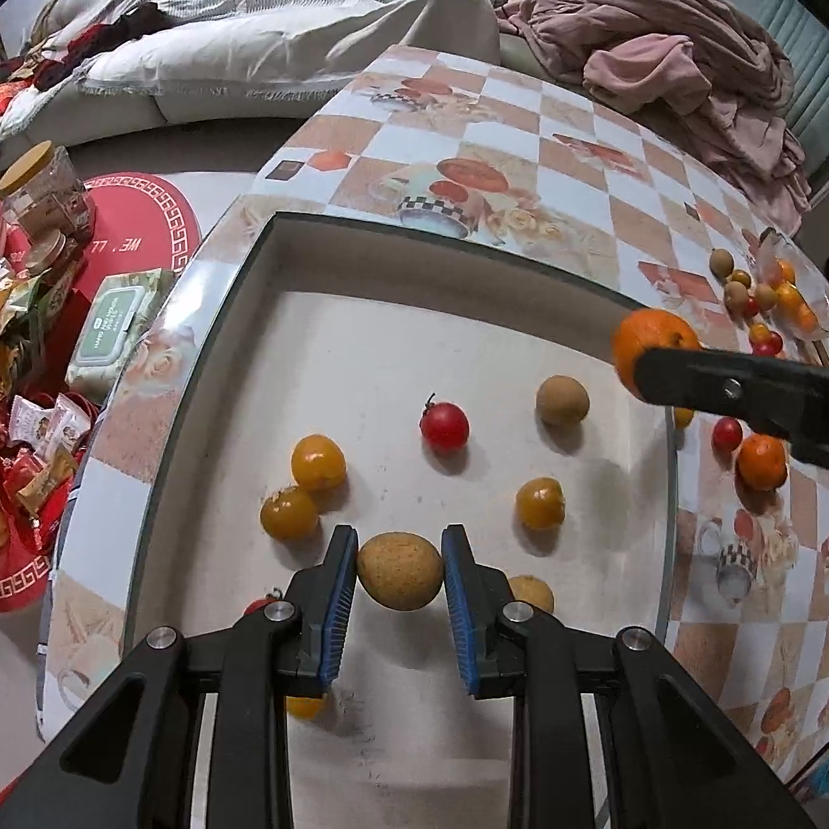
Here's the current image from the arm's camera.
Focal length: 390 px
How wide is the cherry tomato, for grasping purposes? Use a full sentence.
For the cherry tomato, the width is 2.1 centimetres.

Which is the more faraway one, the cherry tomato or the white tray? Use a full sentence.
Of the cherry tomato and the white tray, the camera is farther from the white tray.

